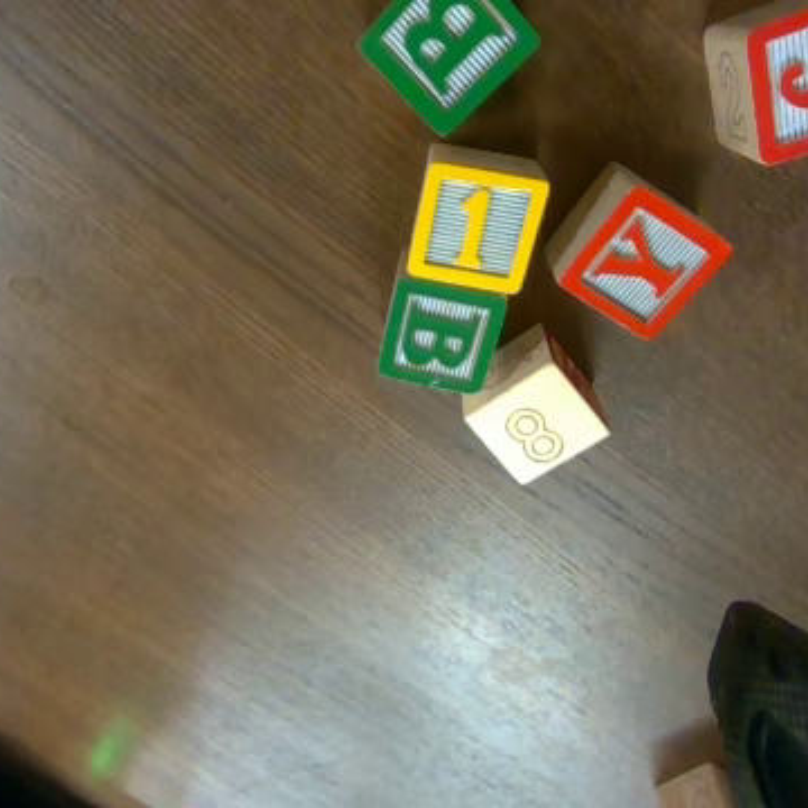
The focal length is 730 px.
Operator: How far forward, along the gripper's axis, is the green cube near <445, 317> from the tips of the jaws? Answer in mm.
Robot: roughly 116 mm
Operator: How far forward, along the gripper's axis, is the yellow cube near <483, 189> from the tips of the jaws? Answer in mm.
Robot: roughly 113 mm
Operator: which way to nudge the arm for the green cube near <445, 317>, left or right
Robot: right
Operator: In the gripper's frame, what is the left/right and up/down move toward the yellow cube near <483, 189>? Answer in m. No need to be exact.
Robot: right by 0.04 m, up by 0.04 m
